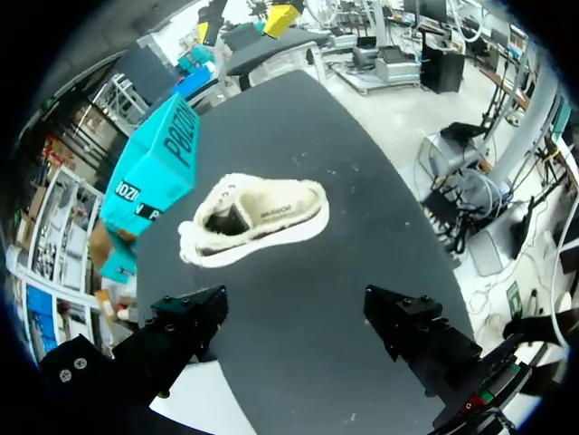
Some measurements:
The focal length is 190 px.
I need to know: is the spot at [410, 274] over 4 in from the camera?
yep

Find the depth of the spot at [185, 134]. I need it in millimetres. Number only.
452

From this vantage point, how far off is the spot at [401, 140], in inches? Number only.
45

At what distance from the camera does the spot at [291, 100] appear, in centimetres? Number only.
45

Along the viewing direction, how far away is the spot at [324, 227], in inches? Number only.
11

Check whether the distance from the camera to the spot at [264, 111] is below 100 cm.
yep

